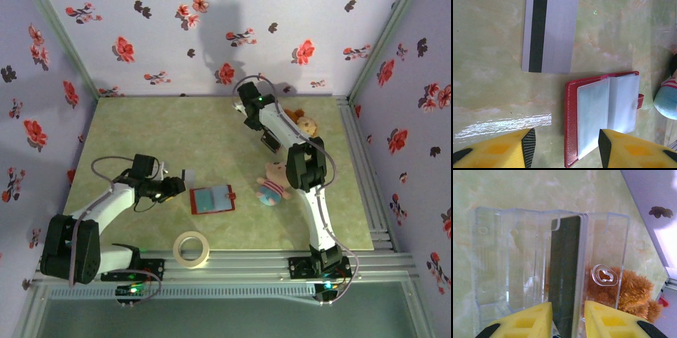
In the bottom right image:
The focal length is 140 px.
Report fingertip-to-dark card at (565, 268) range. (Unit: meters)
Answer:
0.030m.
